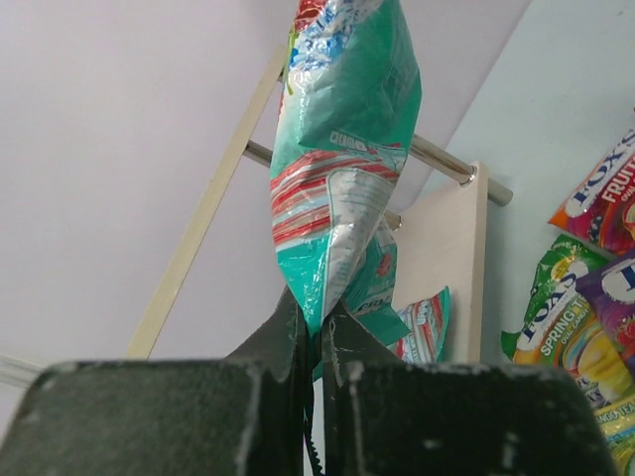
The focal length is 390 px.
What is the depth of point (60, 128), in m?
0.636
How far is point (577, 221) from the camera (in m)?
0.355
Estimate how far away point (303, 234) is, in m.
0.107
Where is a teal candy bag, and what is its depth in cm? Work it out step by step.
Location: (342, 149)
Edge pixels: (271, 166), (401, 173)
Size in pixels = sqrt((401 - 271)^2 + (173 - 166)^2) = 130 px
True size: about 3.8 cm
Distance = focal length * true size / size in pixels = 390 * 3.8 / 130 = 11.4 cm
